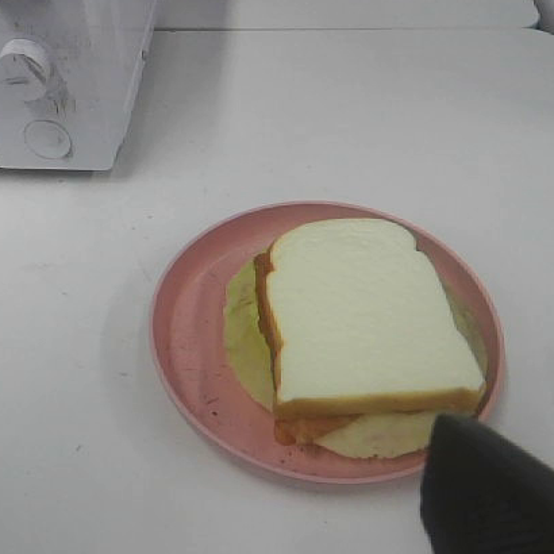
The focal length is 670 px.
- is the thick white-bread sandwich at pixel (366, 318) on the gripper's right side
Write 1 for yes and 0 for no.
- 1
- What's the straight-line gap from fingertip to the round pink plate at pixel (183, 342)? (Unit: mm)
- 314 mm
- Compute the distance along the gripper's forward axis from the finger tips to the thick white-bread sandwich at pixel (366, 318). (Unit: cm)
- 24.7 cm
